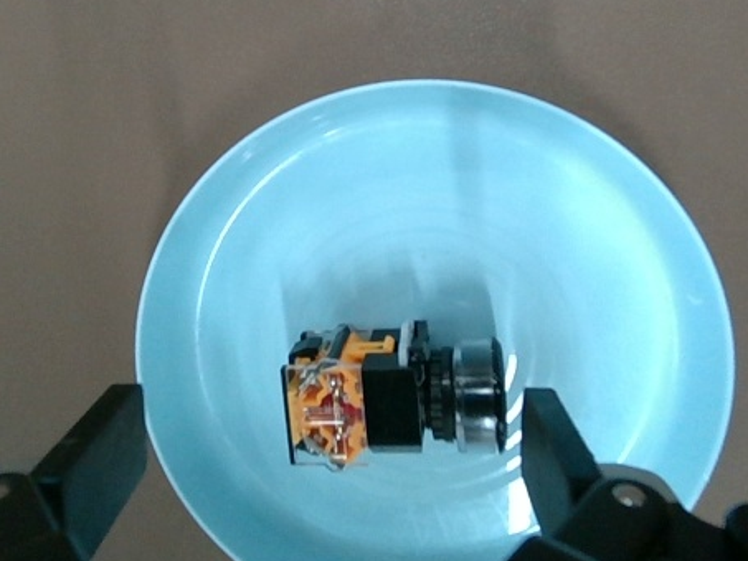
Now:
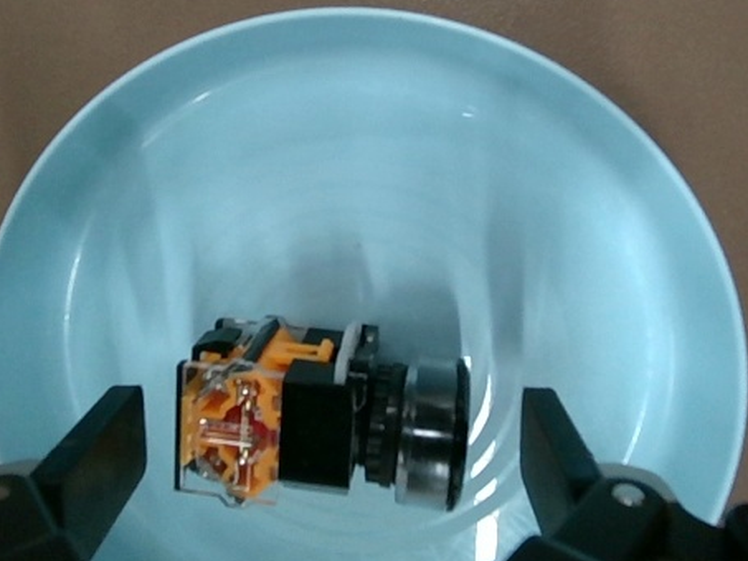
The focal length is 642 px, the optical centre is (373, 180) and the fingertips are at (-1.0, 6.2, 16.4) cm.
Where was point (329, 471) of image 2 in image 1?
[405, 434]
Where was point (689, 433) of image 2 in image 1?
[692, 398]
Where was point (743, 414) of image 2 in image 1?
[732, 383]
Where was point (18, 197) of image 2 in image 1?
[162, 251]
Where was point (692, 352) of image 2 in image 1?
[689, 331]
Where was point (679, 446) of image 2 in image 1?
[684, 409]
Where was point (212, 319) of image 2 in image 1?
[298, 332]
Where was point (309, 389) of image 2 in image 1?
[381, 374]
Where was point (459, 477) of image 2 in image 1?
[503, 425]
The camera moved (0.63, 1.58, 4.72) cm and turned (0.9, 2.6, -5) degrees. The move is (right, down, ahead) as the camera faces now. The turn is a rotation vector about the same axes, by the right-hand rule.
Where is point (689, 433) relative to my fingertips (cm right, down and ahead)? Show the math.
Match in image 1: (692, 398)
Lens distortion: small
Without the rotation = (692, 398) rotated by (-0.9, -2.6, 5) degrees = (638, 430)
Disparity in x = 638 - 689 = -51 px
Pixels from centre = 638 - 373 = 265 px
Depth = (focal length * move right - pixels from centre * move ahead) / disparity = (642 * 0.63 - 265 * 4.72) / (-51) = (404.46 - 1250.8) / (-51) = -846.34 / (-51) = 16.6 cm
Right of the camera = (x - centre x) * depth / focal length = (689 - 373) * 16.6 / 642 = 8.2 cm
Down from the camera = (y - centre y) * depth / focal length = (433 - 180) * 16.6 / 642 = 6.5 cm
From the fingertips = (right, down, depth) - fingertips = (8.2, 6.5, 16.6) - (-1.0, 6.2, 16.4) = (9.2, 0.3, 0.2) cm
Would the fingertips close on that exact spot? no
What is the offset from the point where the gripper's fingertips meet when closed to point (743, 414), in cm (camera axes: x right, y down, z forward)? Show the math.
Match in image 1: (732, 383)
Lens distortion: small
Without the rotation = (732, 383) rotated by (-0.9, -2.6, 5) degrees = (678, 418)
Disparity in x = 678 - 743 = -65 px
Pixels from centre = 678 - 373 = 305 px
Depth = (focal length * move right - pixels from centre * move ahead) / disparity = (642 * 0.63 - 305 * 4.72) / (-65) = (404.46 - 1439.6) / (-65) = -1035.14 / (-65) = 15.9 cm
Right of the camera = (x - centre x) * depth / focal length = (743 - 373) * 15.9 / 642 = 9.2 cm
Down from the camera = (y - centre y) * depth / focal length = (414 - 180) * 15.9 / 642 = 5.8 cm
From the fingertips = (right, down, depth) - fingertips = (9.2, 5.8, 15.9) - (-1.0, 6.2, 16.4) = (10.2, -0.4, -0.5) cm
Would the fingertips close on that exact spot? no
